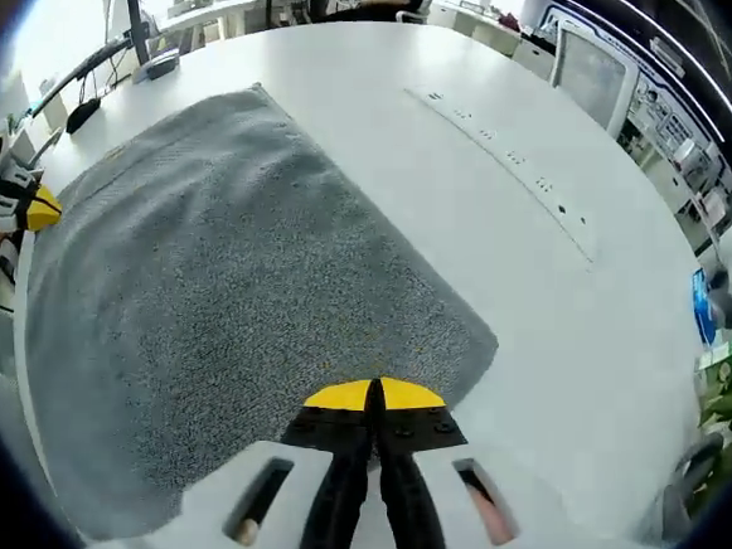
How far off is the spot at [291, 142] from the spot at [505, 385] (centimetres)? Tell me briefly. The distance from the spot at [505, 385] to the spot at [291, 142] is 23.3 cm.
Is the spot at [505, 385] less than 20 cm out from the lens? Yes
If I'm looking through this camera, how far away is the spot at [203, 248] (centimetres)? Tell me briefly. The distance from the camera to the spot at [203, 248] is 14.4 cm.
